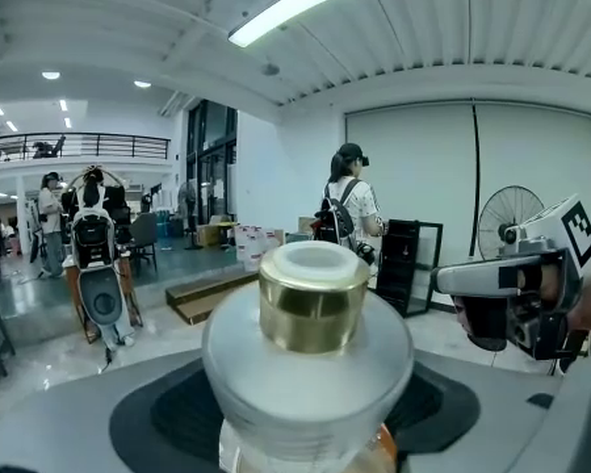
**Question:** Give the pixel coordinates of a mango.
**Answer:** Not in view

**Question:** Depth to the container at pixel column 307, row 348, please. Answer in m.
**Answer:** 0.07 m

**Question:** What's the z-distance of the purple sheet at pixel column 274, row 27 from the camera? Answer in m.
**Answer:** Purple sheet not found

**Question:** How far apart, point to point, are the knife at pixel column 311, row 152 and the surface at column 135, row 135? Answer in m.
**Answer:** No knife visible

